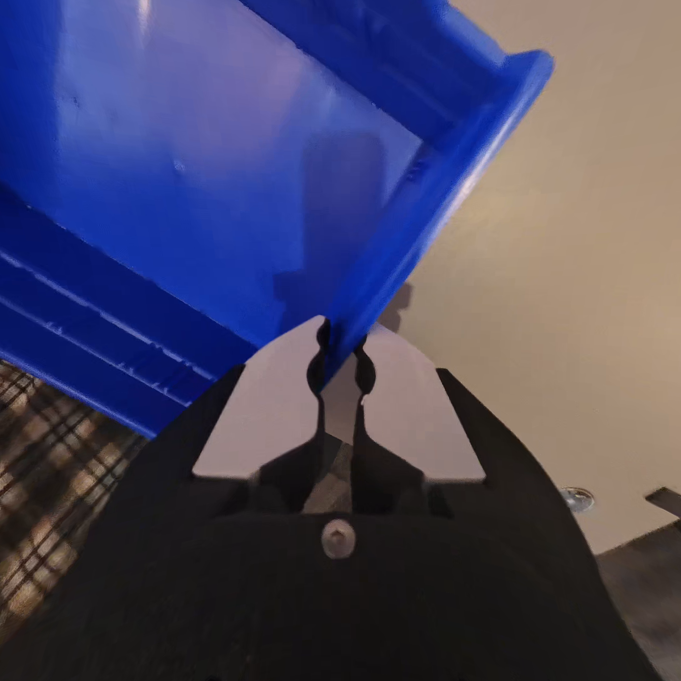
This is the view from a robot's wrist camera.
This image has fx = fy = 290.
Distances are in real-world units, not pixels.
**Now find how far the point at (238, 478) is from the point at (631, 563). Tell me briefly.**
Around 212.5 centimetres.

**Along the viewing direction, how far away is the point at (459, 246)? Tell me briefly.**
18.0 centimetres from the camera.

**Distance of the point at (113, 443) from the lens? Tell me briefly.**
The point at (113, 443) sits about 28.3 centimetres away.

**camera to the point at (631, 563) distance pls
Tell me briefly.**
That's 133.3 centimetres.

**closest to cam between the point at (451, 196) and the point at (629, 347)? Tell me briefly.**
It's the point at (451, 196).

